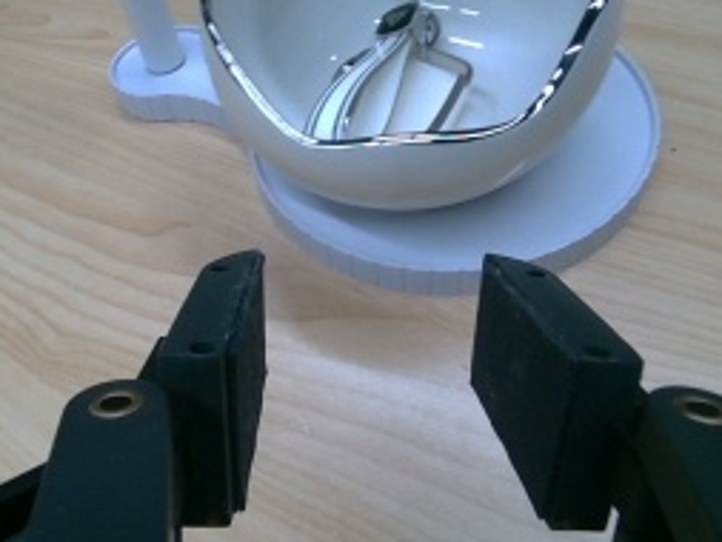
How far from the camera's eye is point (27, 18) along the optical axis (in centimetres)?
37.3

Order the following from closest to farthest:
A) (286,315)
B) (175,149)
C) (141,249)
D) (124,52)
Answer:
(286,315) → (141,249) → (175,149) → (124,52)

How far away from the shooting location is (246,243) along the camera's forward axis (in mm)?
253

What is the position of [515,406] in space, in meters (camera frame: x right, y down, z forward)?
(0.022, 0.019, 0.090)

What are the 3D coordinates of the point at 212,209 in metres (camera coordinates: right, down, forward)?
(-0.065, -0.027, 0.266)

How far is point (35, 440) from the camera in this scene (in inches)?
8.29

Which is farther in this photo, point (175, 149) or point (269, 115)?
point (175, 149)

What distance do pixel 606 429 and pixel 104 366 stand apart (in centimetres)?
19.5

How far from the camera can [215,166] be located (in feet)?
0.920

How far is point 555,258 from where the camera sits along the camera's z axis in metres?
0.226

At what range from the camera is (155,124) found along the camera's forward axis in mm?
302

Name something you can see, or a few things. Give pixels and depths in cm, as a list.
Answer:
- white bowl (418, 69): 24.1 cm

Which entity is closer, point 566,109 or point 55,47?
point 566,109

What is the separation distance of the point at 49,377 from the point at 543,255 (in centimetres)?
18.6

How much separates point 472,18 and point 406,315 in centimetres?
12.3

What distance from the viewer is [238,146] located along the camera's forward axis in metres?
0.287

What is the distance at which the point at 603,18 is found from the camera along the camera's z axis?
177 mm

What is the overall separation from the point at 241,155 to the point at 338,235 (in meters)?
0.078
